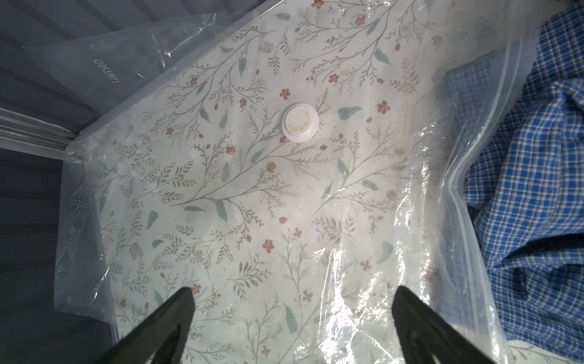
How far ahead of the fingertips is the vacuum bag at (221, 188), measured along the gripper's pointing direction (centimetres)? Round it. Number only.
22
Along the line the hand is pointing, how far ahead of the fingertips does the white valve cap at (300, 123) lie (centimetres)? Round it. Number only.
24
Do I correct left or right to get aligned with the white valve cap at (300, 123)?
right
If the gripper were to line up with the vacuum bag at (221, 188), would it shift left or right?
left
